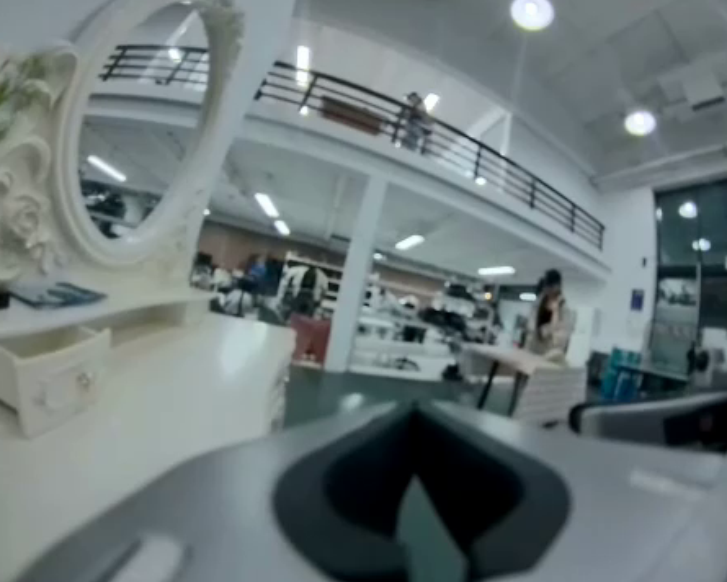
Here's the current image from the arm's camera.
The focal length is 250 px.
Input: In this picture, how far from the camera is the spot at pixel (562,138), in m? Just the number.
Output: 3.45
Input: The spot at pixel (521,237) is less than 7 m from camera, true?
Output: Yes
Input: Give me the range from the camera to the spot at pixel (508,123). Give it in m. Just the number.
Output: 3.45
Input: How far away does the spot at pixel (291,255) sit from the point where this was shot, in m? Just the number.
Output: 5.37
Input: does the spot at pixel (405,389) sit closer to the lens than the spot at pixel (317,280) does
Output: Yes
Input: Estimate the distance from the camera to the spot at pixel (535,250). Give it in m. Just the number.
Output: 3.60
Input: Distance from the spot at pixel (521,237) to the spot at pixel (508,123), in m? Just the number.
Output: 2.32
